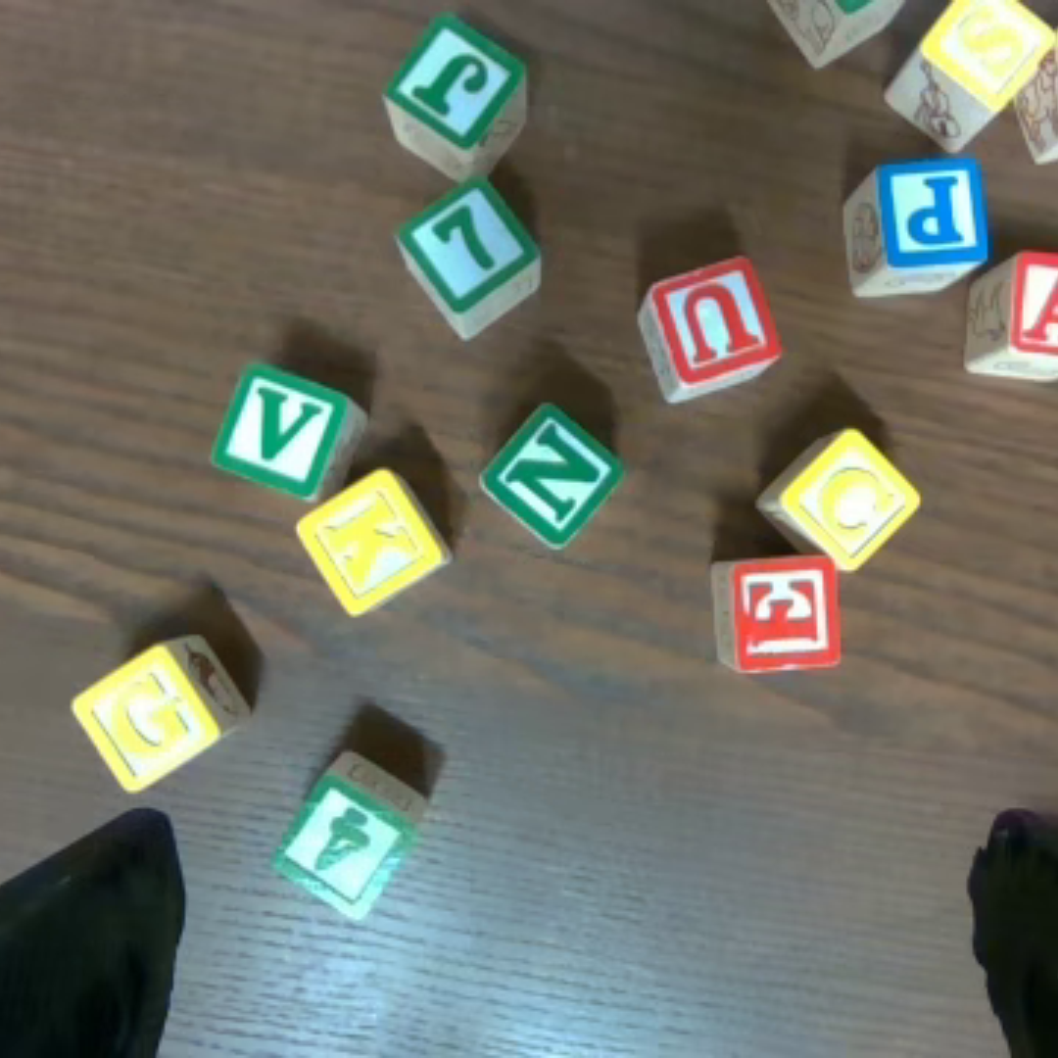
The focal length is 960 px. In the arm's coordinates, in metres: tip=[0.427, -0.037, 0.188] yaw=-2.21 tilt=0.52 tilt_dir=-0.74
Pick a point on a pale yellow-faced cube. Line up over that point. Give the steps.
Pale yellow-faced cube: pixel (163, 706)
Spot straight below the gripper: (527, 680)
Offset right in the image ≈ -0.097 m
Offset up in the image ≈ -0.005 m
Image right, in the arm's axes = (cos(yaw), sin(yaw)) = (cos(-2.21), sin(-2.21)) = (-0.597, -0.803)
Image up, in the arm's axes = (-sin(yaw), cos(yaw)) = (0.803, -0.597)
Move = offset right × image right + offset up × image up = -0.097 × (-0.597, -0.803) + (-0.005) × (0.803, -0.597) = (0.054, 0.081) m
New position = tip + move = (0.427, -0.037) + (0.054, 0.081) = (0.481, 0.044) m
Length of the move = √(0.054² + 0.081²) = 0.097 m
Lined up already (within 0.02 m)? 0.097 ≥ 0.02, so no
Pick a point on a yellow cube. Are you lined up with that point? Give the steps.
Yellow cube: pixel (371, 542)
Spot straight below the gripper: (527, 680)
Offset right in the image ≈ -0.043 m
Offset up in the image ≈ 0.039 m
Image right, in the arm's axes = (cos(yaw), sin(yaw)) = (cos(-2.21), sin(-2.21)) = (-0.597, -0.803)
Image up, in the arm's axes = (-sin(yaw), cos(yaw)) = (0.803, -0.597)
Move = offset right × image right + offset up × image up = -0.043 × (-0.597, -0.803) + 0.039 × (0.803, -0.597) = (0.057, 0.011) m
New position = tip + move = (0.427, -0.037) + (0.057, 0.011) = (0.484, -0.026) m
Length of the move = √(0.057² + 0.011²) = 0.058 m
Lined up (within 0.02 m)? 0.058 ≥ 0.02, so no
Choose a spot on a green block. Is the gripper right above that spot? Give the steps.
Green block: pixel (553, 471)
Spot straight below the gripper: (527, 680)
Offset right in the image ≈ 0.006 m
Offset up in the image ≈ 0.059 m
Image right, in the arm's axes = (cos(yaw), sin(yaw)) = (cos(-2.21), sin(-2.21)) = (-0.597, -0.803)
Image up, in the arm's axes = (-sin(yaw), cos(yaw)) = (0.803, -0.597)
Move = offset right × image right + offset up × image up = 0.006 × (-0.597, -0.803) + 0.059 × (0.803, -0.597) = (0.044, -0.040) m
New position = tip + move = (0.427, -0.037) + (0.044, -0.040) = (0.471, -0.077) m
Length of the move = √(0.044² + (-0.040)²) = 0.059 m
Lined up (within 0.02 m)? 0.059 ≥ 0.02, so no
